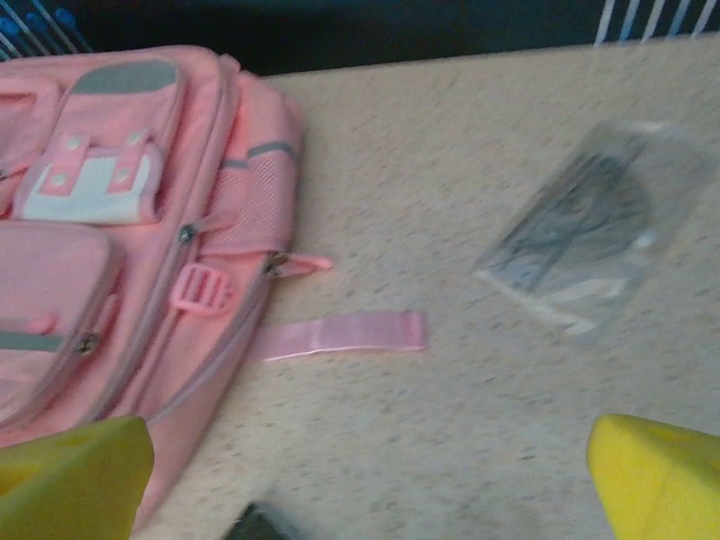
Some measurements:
If the left half of the photo were blacked out, could you still see the part of the backpack at pixel column 124, row 225?

no

Pulling the backpack at pixel column 124, row 225 to centre it in the picture: is the trailing edge its left or right side?

left

